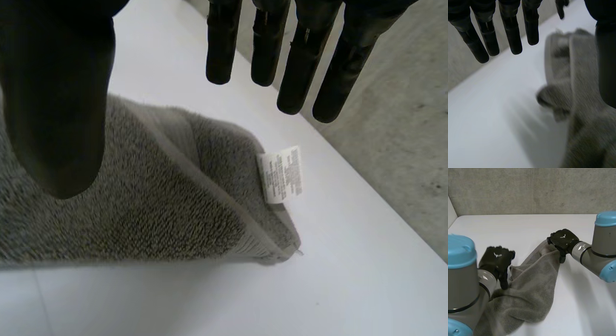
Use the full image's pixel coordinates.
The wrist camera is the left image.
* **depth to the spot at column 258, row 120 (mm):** 498
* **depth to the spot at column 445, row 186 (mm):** 475
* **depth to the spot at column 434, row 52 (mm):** 468
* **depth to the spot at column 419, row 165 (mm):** 496
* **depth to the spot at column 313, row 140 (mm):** 560
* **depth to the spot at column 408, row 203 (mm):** 511
